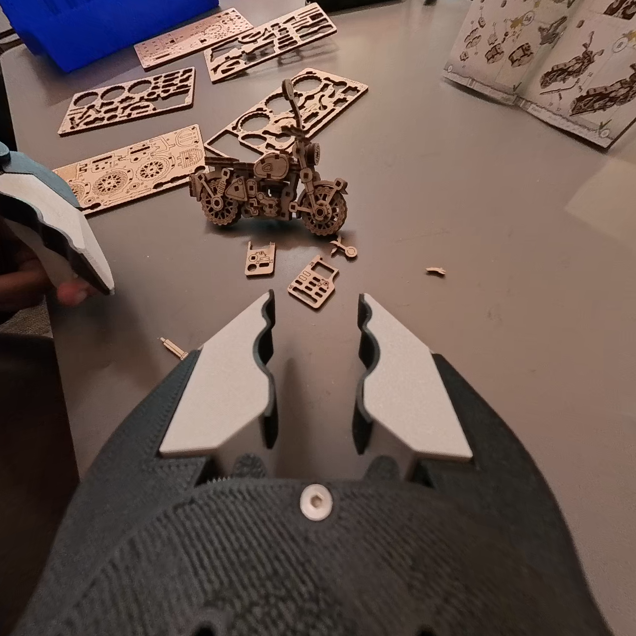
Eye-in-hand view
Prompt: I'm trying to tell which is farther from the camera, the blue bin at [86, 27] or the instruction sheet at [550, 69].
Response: The blue bin

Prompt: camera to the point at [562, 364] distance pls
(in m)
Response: About 0.150 meters

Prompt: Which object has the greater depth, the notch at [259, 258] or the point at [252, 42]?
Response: The point at [252, 42]

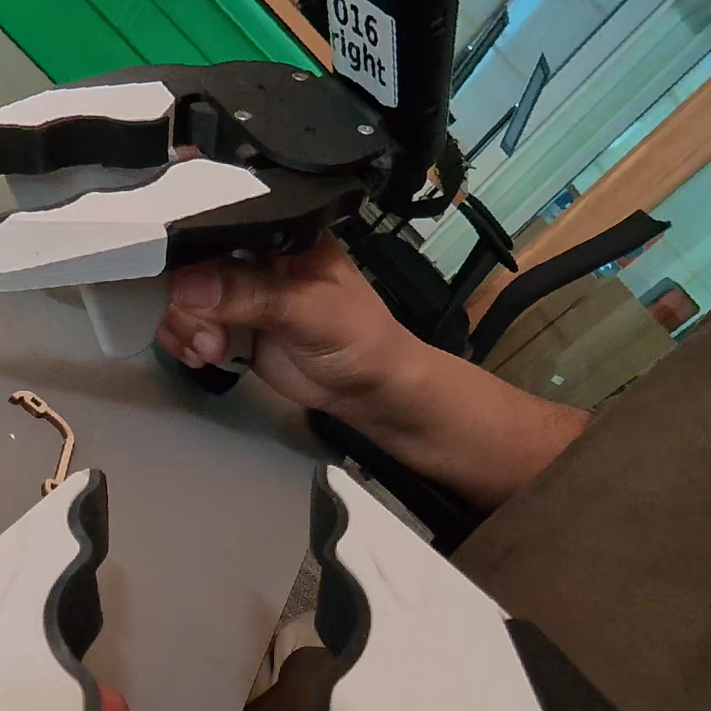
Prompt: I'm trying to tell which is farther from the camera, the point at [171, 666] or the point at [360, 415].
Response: The point at [360, 415]

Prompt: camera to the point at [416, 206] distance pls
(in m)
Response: About 1.700 meters

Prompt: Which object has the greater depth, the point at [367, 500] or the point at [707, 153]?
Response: The point at [707, 153]

